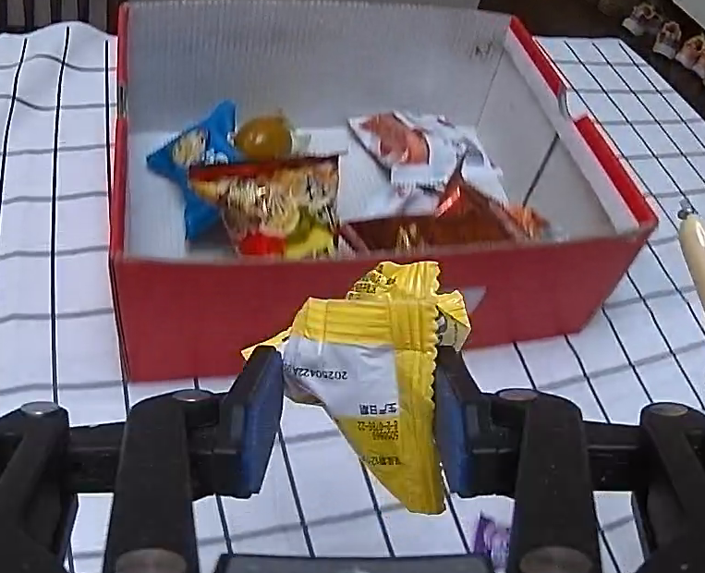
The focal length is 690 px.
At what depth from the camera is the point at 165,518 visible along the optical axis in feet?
0.24

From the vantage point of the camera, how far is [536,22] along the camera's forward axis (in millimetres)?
2244

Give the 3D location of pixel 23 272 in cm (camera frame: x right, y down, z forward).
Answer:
(-19.3, -0.4, 37.5)

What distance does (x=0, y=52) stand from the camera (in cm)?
47.4

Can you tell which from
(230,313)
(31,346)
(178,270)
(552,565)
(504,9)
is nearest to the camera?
(552,565)

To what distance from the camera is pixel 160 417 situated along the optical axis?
0.317 feet

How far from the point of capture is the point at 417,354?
0.14m

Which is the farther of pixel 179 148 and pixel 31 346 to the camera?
pixel 179 148

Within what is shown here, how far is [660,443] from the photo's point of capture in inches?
3.35

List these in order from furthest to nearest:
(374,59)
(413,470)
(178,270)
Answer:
1. (374,59)
2. (178,270)
3. (413,470)

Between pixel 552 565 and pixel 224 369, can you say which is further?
pixel 224 369

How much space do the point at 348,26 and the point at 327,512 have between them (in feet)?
0.99

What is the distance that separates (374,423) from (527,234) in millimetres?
261

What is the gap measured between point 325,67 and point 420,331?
0.36 m

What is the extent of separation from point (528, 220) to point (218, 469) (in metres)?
0.32

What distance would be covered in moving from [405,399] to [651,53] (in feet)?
8.33

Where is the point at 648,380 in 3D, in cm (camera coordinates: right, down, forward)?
(18.7, 6.3, 41.0)

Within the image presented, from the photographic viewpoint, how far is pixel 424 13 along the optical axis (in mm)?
440

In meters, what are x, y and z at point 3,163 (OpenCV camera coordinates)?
(-0.238, -0.078, 0.423)

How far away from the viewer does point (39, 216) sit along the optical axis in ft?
1.32

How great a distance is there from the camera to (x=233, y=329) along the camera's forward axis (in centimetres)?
32.1

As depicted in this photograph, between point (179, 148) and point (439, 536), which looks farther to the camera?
point (179, 148)

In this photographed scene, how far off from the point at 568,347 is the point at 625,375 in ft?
0.14
